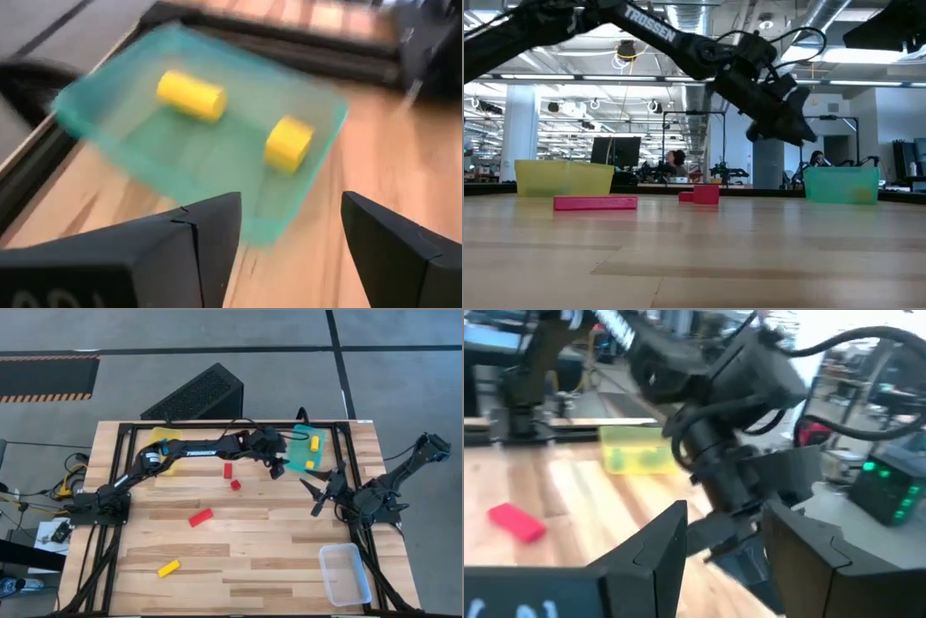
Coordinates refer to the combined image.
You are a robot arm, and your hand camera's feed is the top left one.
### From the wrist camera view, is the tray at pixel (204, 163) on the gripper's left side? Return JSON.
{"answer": true}

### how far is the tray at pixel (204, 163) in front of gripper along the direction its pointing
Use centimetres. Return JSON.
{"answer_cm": 12.5}

